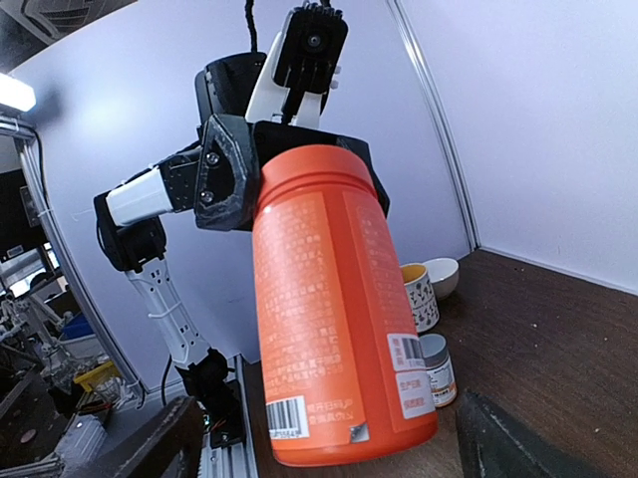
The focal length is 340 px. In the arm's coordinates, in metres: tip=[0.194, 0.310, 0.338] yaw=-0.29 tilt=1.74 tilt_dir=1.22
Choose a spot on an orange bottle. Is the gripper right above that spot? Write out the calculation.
Orange bottle: at (349, 397)
Going straight down, the gripper lands at: (329, 417)
Offset right in the image ≈ 0.010 m
Offset up in the image ≈ -0.009 m (as if seen from straight overhead; perspective puts the point's pixel above the landing spot)
Image right, in the arm's axes = (cos(yaw), sin(yaw)) = (cos(-0.29), sin(-0.29)) = (0.958, -0.286)
Image up, in the arm's axes = (-sin(yaw), cos(yaw)) = (0.286, 0.958)
Move = offset right · image right + offset up · image up = 0.010 · (0.958, -0.286) + (-0.009) · (0.286, 0.958) = (0.007, -0.011) m
Target = tip + move = (0.194, 0.310) + (0.007, -0.011) = (0.201, 0.299) m
Length of the move = √(0.007² + (-0.011)²) = 0.013 m
Lined up (within 0.02 m)? 0.013 < 0.02, so yes
